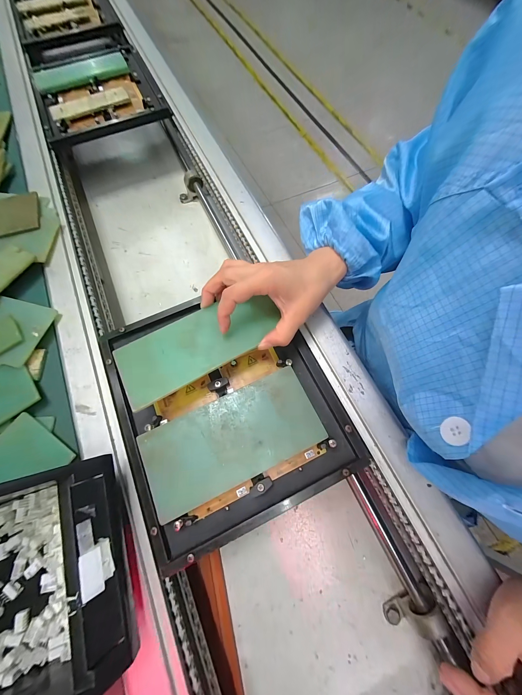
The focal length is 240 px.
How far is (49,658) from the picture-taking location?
20.0 centimetres

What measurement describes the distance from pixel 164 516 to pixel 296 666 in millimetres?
255

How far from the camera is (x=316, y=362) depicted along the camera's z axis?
0.998 ft

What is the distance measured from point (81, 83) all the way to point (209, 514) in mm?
810

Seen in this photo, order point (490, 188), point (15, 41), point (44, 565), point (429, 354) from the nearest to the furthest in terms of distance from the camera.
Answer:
1. point (490, 188)
2. point (429, 354)
3. point (44, 565)
4. point (15, 41)

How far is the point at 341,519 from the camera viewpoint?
0.337m

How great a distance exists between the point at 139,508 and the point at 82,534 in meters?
0.060

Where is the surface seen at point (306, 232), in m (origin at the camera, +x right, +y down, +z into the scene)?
(0.057, -0.142, 0.302)

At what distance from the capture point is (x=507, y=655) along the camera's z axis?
18.5 centimetres

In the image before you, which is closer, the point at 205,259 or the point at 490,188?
the point at 490,188

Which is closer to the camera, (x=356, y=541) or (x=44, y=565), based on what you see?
(x=44, y=565)

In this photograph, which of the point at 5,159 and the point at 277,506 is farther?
the point at 5,159

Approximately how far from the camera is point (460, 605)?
0.225 meters

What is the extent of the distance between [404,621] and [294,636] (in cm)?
13.6

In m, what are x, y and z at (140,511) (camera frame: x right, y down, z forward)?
(-0.122, 0.167, 0.248)

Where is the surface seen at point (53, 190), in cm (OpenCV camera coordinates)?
(-34.1, -25.8, 40.0)

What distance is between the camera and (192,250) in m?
0.493

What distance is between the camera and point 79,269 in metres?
0.356

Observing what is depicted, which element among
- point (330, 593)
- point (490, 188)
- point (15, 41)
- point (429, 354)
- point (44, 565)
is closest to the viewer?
point (490, 188)

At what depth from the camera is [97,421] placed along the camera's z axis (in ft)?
0.903

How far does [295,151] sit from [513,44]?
1.509 m

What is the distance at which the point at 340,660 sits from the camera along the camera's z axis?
29.0 cm

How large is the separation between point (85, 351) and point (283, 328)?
24.8 cm
